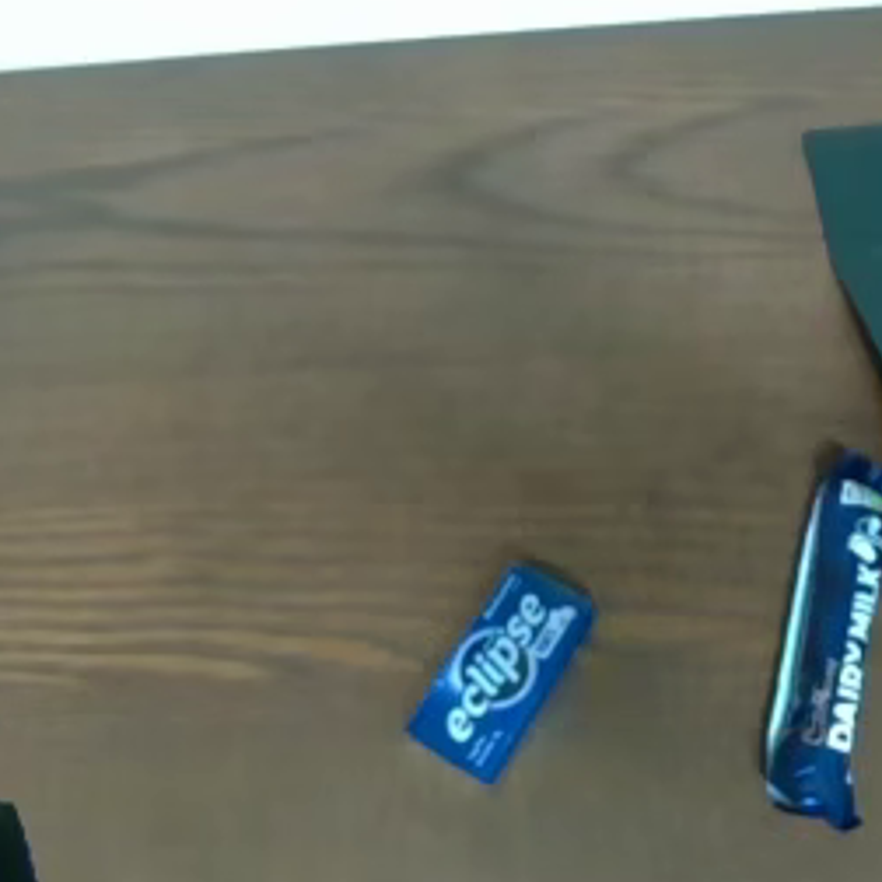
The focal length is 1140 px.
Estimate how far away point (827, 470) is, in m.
0.482
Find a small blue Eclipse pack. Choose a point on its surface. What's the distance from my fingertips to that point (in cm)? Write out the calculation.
Where the fingertips would meet: pixel (532, 865), depth ≈ 9.5 cm
Small blue Eclipse pack: pixel (498, 673), depth ≈ 42.7 cm
Ahead = object depth - fingertip depth = 42.7 - 9.5 = 33.2 cm
Right of the fingertips ≈ -1.6 cm
Down from the fingertips ≈ 4.5 cm
Straight-line distance = √(ahead² + right² + down²) = √(33.2² + (-1.6)² + 4.5²) = 33.5 cm
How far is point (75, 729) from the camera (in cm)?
45.2
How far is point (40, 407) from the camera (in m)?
0.523
